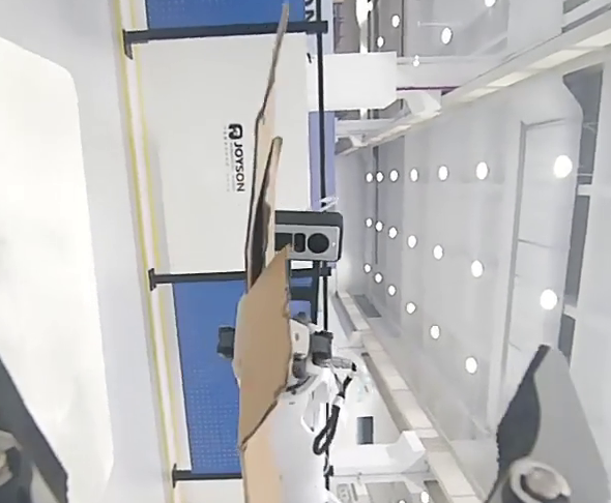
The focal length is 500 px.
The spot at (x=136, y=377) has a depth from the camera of 2.76 m.
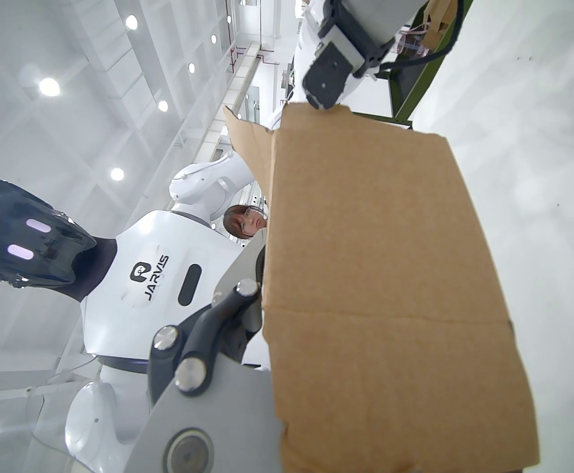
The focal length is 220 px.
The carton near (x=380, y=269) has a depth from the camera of 0.06 m.
